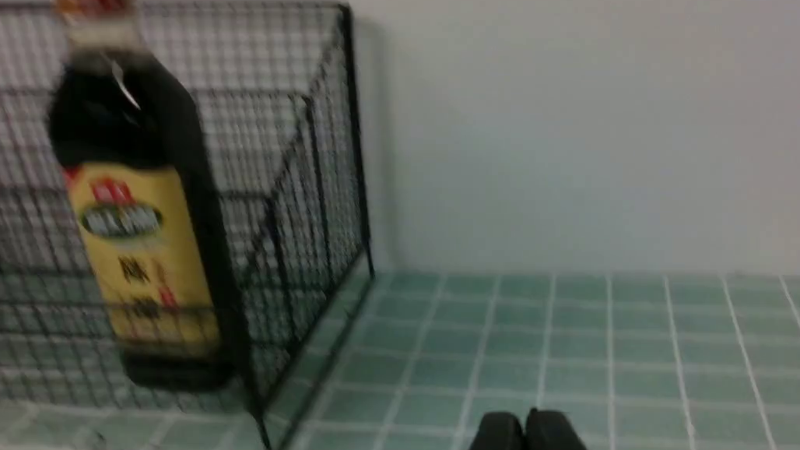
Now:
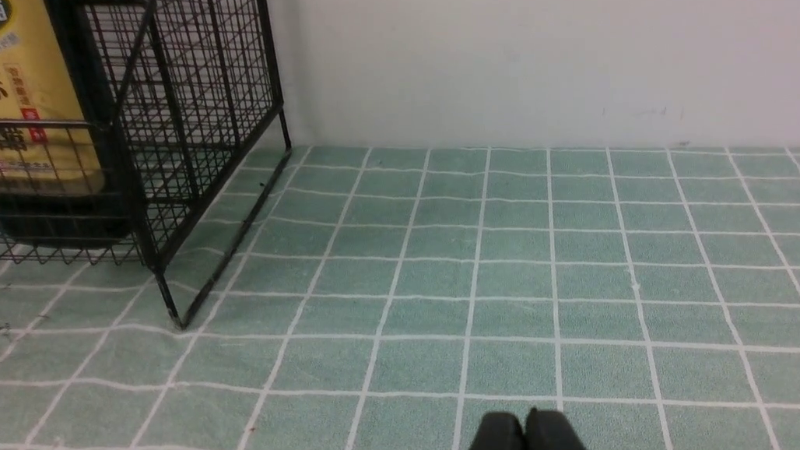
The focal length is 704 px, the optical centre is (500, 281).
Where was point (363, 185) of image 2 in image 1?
[439, 313]
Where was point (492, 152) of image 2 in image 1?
[557, 279]
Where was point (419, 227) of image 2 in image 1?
[487, 358]
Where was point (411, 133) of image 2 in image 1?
[480, 260]
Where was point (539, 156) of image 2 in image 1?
[601, 283]
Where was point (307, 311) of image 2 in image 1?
[384, 445]
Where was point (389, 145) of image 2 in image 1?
[460, 270]
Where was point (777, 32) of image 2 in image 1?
out of view
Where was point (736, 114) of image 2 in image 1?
[789, 246]
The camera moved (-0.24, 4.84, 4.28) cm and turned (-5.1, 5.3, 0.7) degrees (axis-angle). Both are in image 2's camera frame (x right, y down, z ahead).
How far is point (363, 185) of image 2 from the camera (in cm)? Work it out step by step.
In image 1: (439, 313)
Lens distortion: small
Without the rotation = (439, 313) rotated by (5.1, -5.3, -0.7) degrees = (373, 251)
Shift in y = 251 − 185 = 66 px
Pixels from centre = 251 − 281 = -30 px
Depth = (focal length × move down − pixels from centre × move ahead) ÷ shift = (704 × 4.84 − (-30) × 4.28) ÷ 66 = (3407.36 − (-128.4)) ÷ 66 = 3535.76 ÷ 66 = 53.6 cm
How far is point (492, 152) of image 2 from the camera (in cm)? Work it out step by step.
In image 1: (557, 279)
Lens distortion: small
Without the rotation = (557, 279) rotated by (5.1, -5.3, -0.7) degrees = (491, 216)
Shift in y = 216 − 152 = 64 px
Pixels from centre = 216 − 281 = -65 px
Depth = (focal length × move down − pixels from centre × move ahead) ÷ shift = (704 × 4.84 − (-65) × 4.28) ÷ 64 = (3407.36 − (-278.2)) ÷ 64 = 3685.56 ÷ 64 = 57.6 cm
